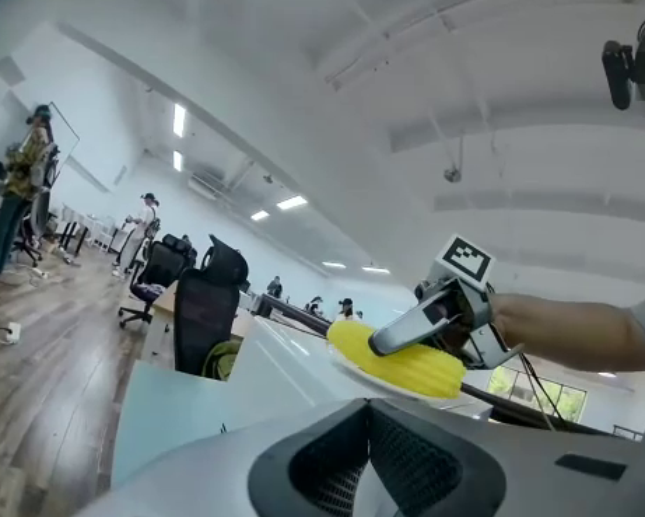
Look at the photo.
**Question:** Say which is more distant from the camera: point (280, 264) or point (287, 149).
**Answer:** Point (280, 264).

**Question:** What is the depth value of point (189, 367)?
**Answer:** Roughly 0.65 m.

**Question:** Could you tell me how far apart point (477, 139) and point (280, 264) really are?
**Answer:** Roughly 5.95 m.

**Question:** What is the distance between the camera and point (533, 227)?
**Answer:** Roughly 2.48 m.

